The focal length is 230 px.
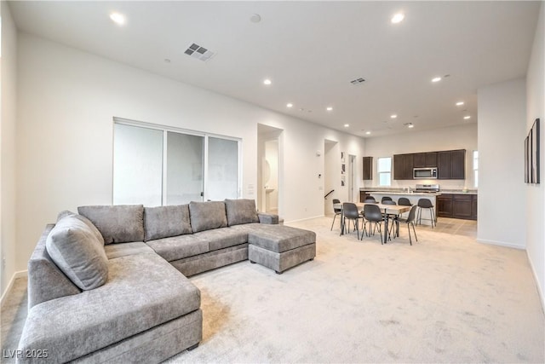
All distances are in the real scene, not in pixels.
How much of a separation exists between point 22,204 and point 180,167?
2.21 metres

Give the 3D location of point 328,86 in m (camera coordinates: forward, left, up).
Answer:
(4.64, -1.11, 1.89)

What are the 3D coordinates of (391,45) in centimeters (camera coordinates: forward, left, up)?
(321, -163, 187)

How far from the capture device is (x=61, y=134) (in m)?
3.29

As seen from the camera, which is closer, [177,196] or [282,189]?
[177,196]

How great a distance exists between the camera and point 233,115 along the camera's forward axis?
5324mm

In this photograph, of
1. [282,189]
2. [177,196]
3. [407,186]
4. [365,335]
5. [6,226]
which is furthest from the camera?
[407,186]

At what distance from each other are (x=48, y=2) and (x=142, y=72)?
1496mm

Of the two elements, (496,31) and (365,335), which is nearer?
(365,335)

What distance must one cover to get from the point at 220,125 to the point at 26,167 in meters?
3.09

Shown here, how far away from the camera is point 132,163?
4.03m

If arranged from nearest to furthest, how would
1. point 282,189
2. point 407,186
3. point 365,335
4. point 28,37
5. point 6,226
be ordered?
point 365,335
point 6,226
point 28,37
point 282,189
point 407,186

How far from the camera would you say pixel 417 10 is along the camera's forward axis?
2.56 meters

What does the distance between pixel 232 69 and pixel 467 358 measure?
4.41m

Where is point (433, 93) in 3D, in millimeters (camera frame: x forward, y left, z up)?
(4938, -3386, 1868)

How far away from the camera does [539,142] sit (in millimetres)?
2619

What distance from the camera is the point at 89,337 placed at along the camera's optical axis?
4.38 feet

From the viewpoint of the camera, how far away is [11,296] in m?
2.51

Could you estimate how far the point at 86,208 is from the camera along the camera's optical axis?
2977 millimetres

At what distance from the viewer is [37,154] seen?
3.13 metres

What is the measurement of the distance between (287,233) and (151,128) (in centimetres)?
305

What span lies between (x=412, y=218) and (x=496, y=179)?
1.67 metres

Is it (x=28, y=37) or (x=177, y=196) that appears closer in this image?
(x=28, y=37)
